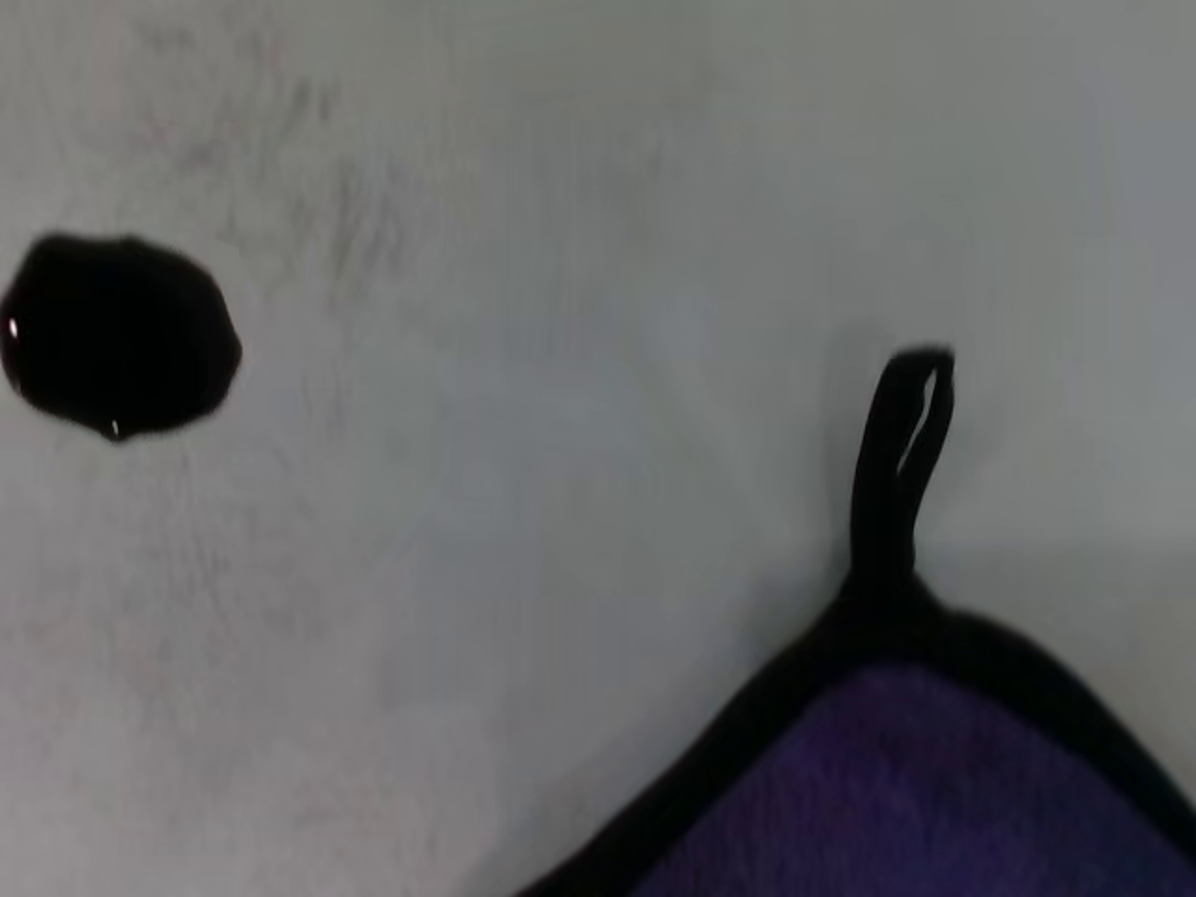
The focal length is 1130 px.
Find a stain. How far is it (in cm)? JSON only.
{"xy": [120, 359], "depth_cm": 20.9}
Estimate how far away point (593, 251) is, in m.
0.230
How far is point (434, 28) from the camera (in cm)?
23.7
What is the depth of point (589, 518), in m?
0.216
